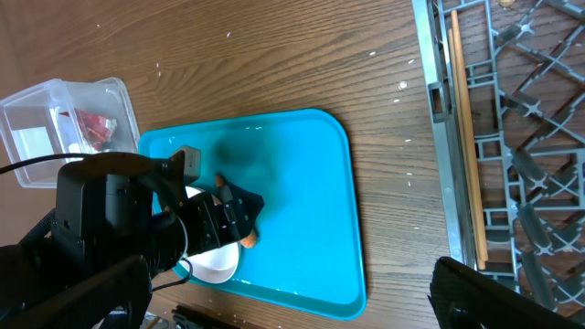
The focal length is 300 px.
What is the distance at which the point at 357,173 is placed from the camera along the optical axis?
370 mm

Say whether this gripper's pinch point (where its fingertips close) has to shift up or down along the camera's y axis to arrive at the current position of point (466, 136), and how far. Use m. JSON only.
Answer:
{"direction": "up", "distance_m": 0.059}

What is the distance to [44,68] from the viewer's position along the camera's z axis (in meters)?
0.680

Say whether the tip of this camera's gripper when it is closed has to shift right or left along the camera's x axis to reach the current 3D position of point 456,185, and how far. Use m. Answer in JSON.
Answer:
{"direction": "right", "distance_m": 0.134}

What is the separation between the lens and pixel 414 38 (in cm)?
30.2

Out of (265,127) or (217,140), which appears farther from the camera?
(217,140)

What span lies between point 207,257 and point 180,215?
0.839 feet

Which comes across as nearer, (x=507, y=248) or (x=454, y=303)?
(x=454, y=303)

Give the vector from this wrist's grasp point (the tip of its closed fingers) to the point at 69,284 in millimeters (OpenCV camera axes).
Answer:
(-165, 56, 125)

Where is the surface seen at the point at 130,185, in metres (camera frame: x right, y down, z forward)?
(-0.131, 0.019, 0.243)

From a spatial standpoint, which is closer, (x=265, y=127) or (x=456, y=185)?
(x=456, y=185)

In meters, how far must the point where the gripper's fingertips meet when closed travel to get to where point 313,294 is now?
0.398

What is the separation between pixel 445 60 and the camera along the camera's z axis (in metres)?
0.272

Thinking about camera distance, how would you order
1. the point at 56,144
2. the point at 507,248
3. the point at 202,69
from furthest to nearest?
the point at 56,144
the point at 202,69
the point at 507,248

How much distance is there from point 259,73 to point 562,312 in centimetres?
42.7

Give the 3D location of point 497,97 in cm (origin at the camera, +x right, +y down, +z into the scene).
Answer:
(19.0, -6.0, 26.9)

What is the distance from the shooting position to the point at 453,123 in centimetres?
24.8

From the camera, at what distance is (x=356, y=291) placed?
1.354ft

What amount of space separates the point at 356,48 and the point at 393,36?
41 millimetres

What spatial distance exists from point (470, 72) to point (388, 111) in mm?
86

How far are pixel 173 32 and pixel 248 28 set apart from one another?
0.145 m

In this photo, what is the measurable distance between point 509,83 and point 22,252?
0.434 m

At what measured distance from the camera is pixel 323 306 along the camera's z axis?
44.2 centimetres

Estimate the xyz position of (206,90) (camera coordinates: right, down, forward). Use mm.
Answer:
(-129, -112, 456)

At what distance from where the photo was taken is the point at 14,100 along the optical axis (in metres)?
0.567

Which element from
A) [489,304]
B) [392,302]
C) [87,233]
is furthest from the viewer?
[392,302]

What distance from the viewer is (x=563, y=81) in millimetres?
252
